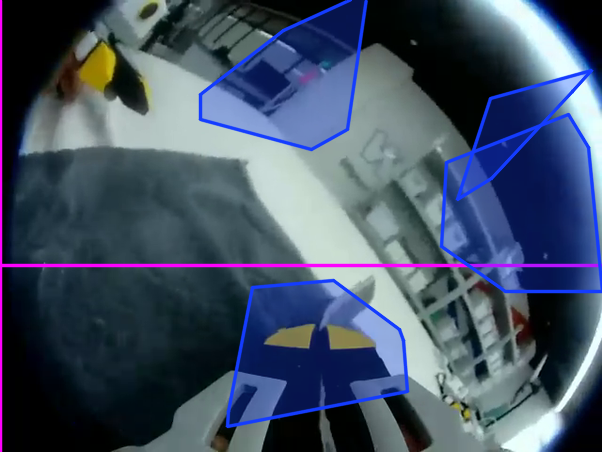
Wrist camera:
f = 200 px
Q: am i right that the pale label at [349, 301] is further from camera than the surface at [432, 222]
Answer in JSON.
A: {"estimate": false}
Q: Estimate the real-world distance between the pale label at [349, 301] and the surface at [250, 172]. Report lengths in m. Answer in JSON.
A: {"estimate_m": 0.28}
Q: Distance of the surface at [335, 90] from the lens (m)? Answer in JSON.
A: {"estimate_m": 2.10}
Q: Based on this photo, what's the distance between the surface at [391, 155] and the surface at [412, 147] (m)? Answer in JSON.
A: {"estimate_m": 0.32}
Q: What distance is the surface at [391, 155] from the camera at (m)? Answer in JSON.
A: {"estimate_m": 2.30}
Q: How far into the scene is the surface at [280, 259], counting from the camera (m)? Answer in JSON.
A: {"estimate_m": 0.24}
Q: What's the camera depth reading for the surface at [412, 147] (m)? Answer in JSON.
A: {"estimate_m": 2.20}
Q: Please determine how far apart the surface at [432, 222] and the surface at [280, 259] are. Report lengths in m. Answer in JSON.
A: {"estimate_m": 1.95}
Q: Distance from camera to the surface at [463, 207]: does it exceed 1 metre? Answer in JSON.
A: {"estimate": true}
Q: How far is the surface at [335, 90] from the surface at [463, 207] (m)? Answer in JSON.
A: {"estimate_m": 2.16}
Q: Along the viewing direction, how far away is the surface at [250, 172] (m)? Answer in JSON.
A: {"estimate_m": 0.34}
